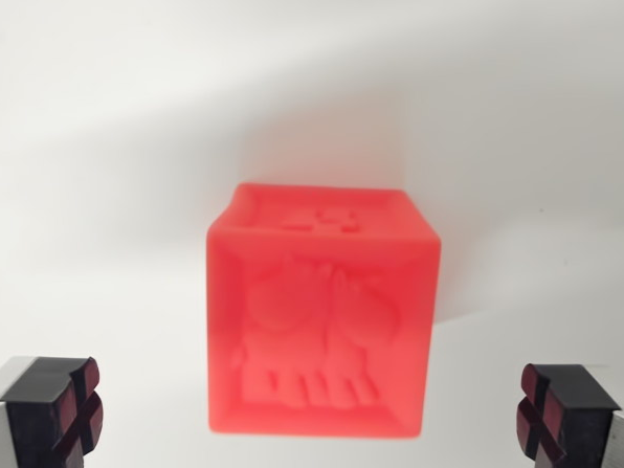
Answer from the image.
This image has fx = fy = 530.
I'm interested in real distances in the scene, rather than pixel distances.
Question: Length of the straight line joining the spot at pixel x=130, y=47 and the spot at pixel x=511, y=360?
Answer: Approx. 16.2cm

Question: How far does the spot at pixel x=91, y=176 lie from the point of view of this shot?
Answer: Approx. 17.2cm

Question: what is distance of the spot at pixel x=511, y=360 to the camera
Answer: Approx. 18.7cm

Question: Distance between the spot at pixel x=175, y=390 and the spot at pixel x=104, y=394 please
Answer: Approx. 2.6cm

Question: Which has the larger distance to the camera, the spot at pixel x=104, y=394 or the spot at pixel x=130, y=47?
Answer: The spot at pixel x=104, y=394

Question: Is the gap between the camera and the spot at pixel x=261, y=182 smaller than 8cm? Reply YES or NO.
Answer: NO

